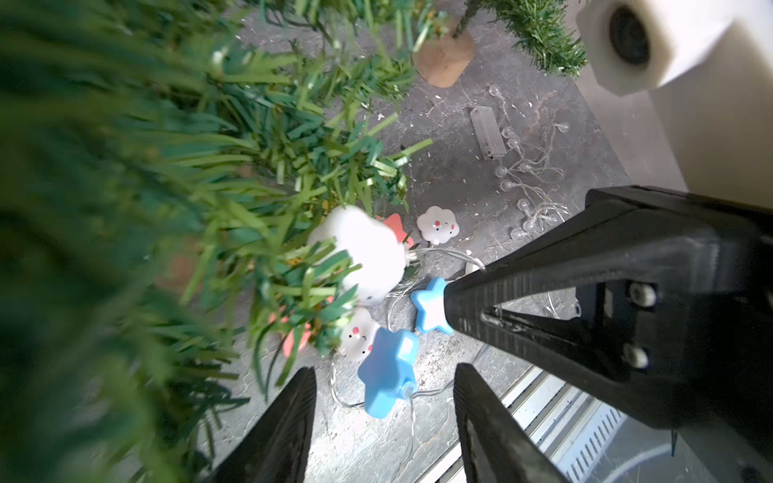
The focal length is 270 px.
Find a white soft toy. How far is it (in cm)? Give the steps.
Pixel: (439, 225)
Edges: (429, 207), (446, 241)
Apparent size = sqrt((446 - 429)**2 + (241 - 207)**2) = 38 px
Actual size ~ 4.5 cm
Distance = focal length * actual size / apparent size = 270 * 4.5 / 38 = 32.0 cm
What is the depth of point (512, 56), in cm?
51.5
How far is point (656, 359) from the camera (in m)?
0.084
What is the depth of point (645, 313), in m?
0.083
